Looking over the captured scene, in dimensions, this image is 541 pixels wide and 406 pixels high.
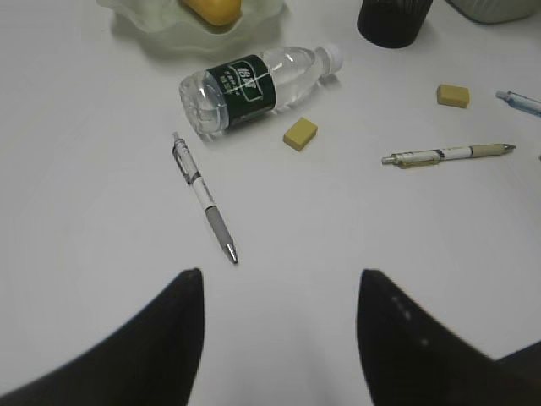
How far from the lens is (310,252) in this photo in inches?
14.17

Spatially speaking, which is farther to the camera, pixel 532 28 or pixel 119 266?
pixel 532 28

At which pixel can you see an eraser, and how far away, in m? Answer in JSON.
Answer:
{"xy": [300, 134], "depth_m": 0.418}

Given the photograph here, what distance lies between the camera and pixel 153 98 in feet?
1.446

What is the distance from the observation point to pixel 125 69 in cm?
46.0

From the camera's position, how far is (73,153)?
39.5 cm

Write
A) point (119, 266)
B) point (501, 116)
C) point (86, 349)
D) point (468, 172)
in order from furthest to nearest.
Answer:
point (501, 116) → point (468, 172) → point (119, 266) → point (86, 349)

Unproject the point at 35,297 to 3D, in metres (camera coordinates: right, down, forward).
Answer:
(-0.179, 0.084, 0.321)

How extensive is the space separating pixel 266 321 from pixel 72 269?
161 mm

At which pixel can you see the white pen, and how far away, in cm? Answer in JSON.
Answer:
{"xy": [448, 153], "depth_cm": 42.3}

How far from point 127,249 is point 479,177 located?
0.342 m

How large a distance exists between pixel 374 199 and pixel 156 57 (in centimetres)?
28.9

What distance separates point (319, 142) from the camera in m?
0.428

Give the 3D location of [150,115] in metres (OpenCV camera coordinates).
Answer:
(-0.124, -0.074, 0.428)

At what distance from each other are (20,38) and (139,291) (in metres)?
0.339

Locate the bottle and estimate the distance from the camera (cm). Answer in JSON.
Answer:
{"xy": [254, 84], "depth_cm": 39.5}

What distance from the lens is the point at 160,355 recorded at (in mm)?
81

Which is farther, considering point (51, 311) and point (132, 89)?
point (132, 89)

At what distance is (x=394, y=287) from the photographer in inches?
4.14

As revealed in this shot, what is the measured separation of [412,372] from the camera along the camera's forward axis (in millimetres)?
78

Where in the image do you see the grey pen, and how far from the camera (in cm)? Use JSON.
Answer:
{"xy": [205, 196], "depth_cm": 37.2}
